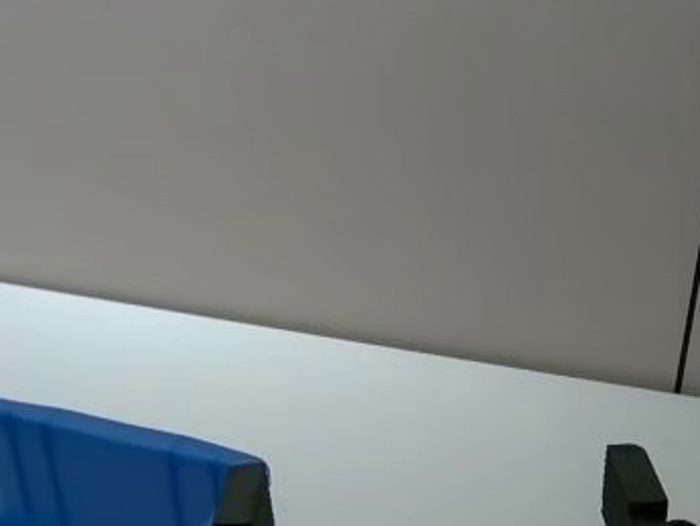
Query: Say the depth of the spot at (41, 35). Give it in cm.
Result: 63.5 cm from the camera.
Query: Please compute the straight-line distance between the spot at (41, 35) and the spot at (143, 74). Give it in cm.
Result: The distance is about 9.0 cm.
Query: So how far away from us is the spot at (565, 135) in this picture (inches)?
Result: The spot at (565, 135) sits about 20.5 in away.
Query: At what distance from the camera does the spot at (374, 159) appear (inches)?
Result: Its depth is about 22.6 in.
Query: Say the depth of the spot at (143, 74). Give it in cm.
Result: Maybe 61.6 cm.
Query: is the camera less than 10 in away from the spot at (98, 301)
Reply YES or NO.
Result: NO
